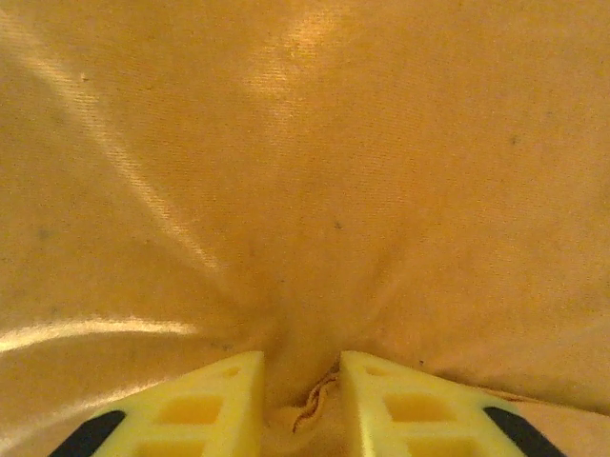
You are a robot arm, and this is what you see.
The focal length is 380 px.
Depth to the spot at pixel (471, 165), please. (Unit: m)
approximately 0.089m
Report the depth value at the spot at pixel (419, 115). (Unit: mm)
approximately 86mm
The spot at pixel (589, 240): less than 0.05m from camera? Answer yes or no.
no
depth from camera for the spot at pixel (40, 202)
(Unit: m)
approximately 0.086m
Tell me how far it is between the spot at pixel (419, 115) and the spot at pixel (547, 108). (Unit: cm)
approximately 3.1cm
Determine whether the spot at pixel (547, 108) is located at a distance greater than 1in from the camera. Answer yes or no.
yes
